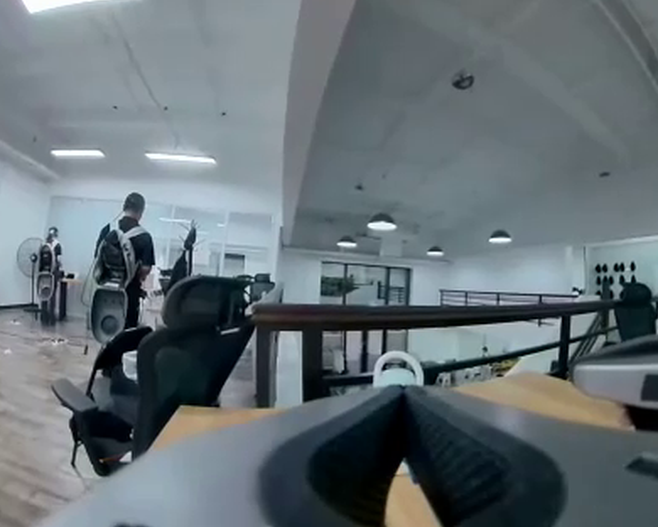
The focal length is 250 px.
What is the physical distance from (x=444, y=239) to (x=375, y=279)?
2.15 meters

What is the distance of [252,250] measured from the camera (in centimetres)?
494.7

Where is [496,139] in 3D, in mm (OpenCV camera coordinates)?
(2494, -1989, 3117)

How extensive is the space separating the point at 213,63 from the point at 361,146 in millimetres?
2482

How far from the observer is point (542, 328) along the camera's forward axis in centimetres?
402.1

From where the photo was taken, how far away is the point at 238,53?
254.9cm

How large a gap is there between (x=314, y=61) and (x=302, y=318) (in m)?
1.24

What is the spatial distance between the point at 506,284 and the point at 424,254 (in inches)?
91.95

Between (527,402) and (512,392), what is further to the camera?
(512,392)

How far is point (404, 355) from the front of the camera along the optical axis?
0.41m

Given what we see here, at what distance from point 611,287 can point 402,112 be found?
638.0 centimetres

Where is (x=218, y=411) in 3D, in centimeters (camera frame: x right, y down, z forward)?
(-29.0, 35.8, 59.4)

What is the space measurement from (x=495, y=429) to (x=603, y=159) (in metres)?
5.68

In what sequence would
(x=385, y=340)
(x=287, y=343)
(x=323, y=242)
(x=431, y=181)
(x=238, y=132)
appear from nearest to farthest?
(x=287, y=343) < (x=238, y=132) < (x=431, y=181) < (x=323, y=242) < (x=385, y=340)

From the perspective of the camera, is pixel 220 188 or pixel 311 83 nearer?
pixel 311 83

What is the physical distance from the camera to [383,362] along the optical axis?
0.43m

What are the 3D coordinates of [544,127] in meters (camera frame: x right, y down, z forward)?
(2.968, -2.045, 2.530)

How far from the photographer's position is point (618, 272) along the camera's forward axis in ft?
11.74

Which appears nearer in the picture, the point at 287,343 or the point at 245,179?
the point at 287,343

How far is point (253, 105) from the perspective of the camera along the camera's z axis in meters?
3.55

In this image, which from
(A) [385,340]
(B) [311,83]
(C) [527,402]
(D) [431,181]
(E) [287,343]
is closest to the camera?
(C) [527,402]

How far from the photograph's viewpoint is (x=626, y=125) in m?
1.75

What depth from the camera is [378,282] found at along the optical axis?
641.2cm
